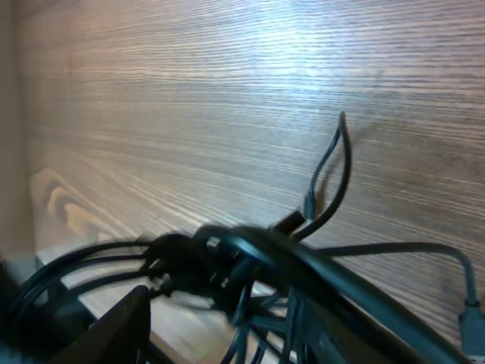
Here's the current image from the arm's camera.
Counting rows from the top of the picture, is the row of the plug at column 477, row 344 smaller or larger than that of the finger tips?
Larger.

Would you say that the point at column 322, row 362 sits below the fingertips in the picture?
Yes.

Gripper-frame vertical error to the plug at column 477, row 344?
94 mm down.

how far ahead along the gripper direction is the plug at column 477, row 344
62 mm.

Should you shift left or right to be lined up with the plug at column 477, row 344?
Right.

